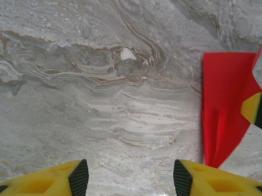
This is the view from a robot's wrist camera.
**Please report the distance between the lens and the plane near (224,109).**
~9.9 inches

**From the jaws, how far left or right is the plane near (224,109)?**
right: 5.5 inches

